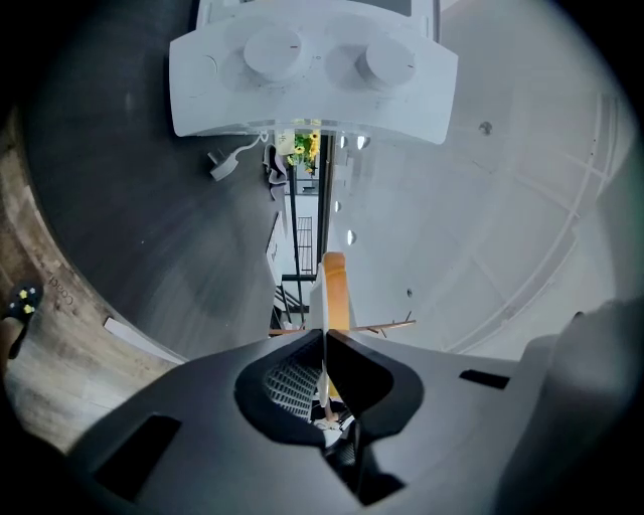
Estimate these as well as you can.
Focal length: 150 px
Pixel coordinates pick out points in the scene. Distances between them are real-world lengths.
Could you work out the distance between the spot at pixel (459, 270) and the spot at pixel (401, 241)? Straight line: 176.8 cm.
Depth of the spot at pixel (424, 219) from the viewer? It's roughly 301.0 cm from the lens.
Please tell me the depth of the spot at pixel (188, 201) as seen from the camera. Approximately 13.2 cm.
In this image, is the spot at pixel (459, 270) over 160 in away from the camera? No
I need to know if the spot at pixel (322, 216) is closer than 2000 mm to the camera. Yes
